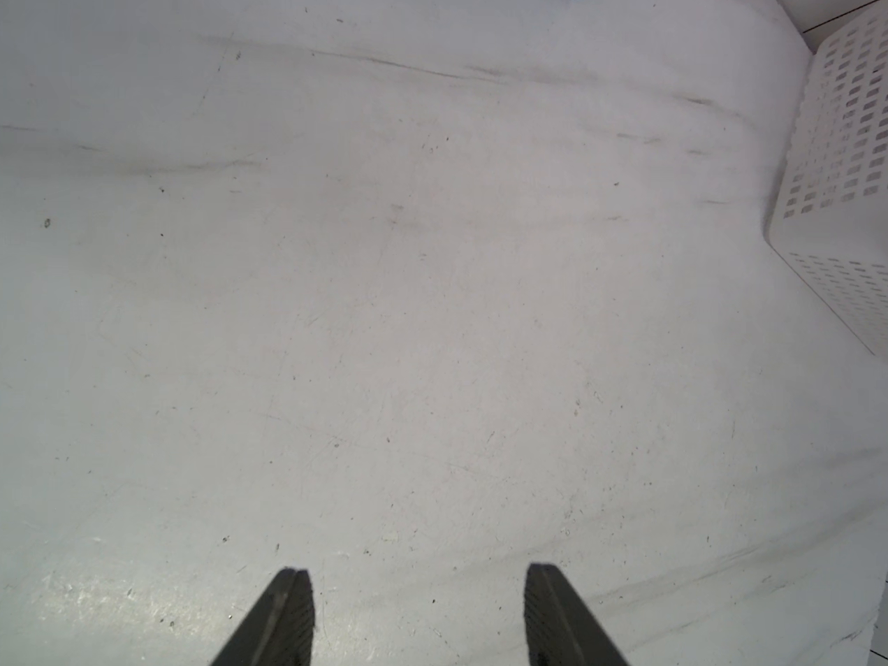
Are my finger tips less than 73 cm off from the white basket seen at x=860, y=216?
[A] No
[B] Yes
B
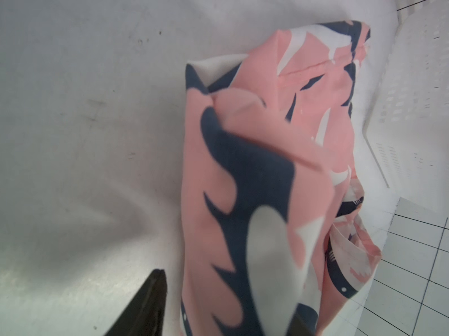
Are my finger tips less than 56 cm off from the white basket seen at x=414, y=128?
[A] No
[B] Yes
B
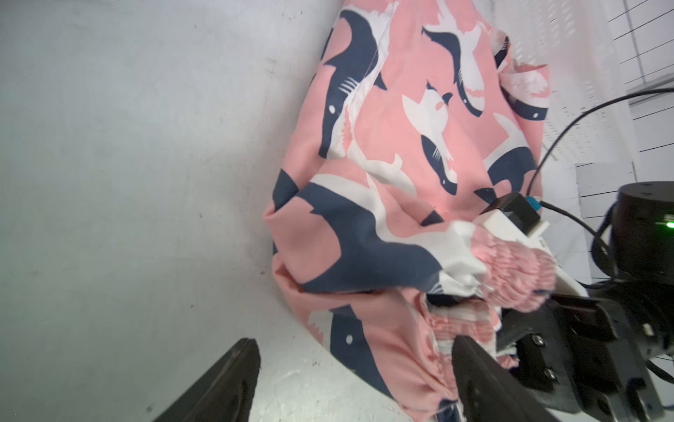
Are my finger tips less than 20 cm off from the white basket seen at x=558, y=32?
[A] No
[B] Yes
A
